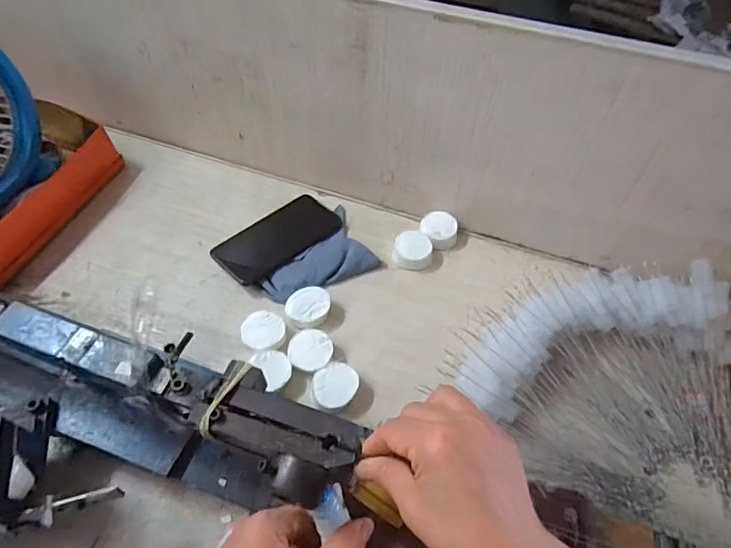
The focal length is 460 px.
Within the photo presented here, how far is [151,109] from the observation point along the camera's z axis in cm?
67.1

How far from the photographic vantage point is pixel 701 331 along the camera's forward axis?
1.611ft

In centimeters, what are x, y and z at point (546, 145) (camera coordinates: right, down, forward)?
(20.0, -14.1, 49.9)

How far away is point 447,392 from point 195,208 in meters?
0.484

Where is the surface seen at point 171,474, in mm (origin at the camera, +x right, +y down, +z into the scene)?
(-166, 172, 394)

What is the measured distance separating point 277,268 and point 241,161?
0.725 ft

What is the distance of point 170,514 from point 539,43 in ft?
1.815

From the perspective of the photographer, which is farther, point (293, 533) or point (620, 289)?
point (620, 289)

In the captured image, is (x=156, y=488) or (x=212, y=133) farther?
(x=212, y=133)

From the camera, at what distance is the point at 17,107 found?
61.8 cm

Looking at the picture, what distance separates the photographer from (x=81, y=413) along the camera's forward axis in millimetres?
417

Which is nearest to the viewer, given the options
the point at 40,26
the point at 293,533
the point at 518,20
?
the point at 293,533

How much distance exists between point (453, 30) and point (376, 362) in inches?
13.65

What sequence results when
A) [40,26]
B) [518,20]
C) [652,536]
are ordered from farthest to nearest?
1. [40,26]
2. [518,20]
3. [652,536]

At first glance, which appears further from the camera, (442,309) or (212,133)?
(212,133)

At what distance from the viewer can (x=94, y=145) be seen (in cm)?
63.8

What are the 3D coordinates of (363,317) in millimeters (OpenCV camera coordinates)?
(-1, 52, 541)

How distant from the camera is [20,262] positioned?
0.561 metres

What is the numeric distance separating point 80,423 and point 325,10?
0.463 m

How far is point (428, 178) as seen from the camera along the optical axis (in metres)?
0.584

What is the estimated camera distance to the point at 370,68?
507 millimetres

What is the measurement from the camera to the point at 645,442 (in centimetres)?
45.3

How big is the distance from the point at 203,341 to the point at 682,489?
1.703 feet
